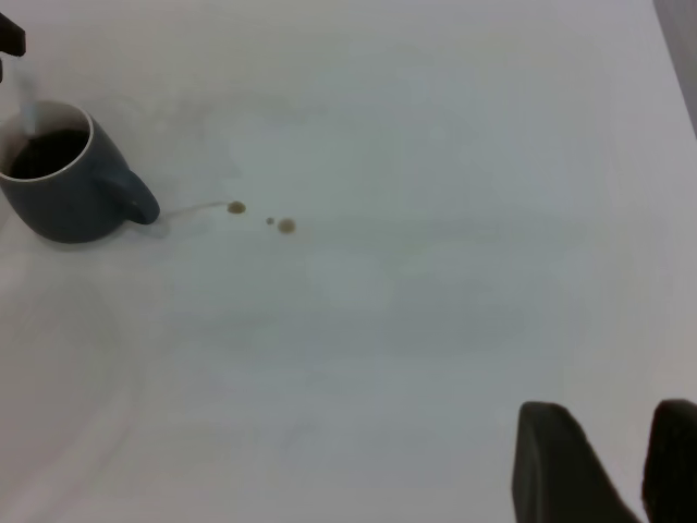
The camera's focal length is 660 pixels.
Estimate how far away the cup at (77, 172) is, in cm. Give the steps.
Actual span ≈ 9.2 cm
Edges: (21, 216), (113, 145)
Span in pixels = √((113 − 21)² + (216 − 145)²) = 116 px
Distance from the camera = focal length × actual span ÷ span in pixels = 660 × 9.2 ÷ 116 = 52.3 cm
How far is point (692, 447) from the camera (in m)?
0.112
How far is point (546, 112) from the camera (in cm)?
62.6
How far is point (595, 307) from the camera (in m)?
0.524
